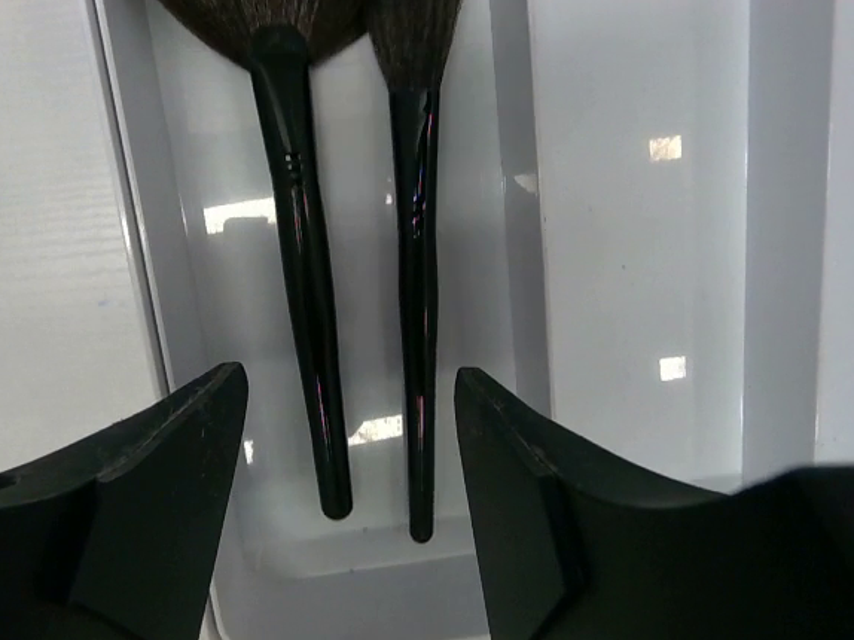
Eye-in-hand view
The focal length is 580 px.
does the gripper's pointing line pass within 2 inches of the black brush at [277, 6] no
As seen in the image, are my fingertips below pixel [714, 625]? No.
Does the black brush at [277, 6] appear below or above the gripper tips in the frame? The black brush at [277, 6] appears above the gripper tips in the frame.
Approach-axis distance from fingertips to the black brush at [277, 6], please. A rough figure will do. The black brush at [277, 6]: 3 inches.
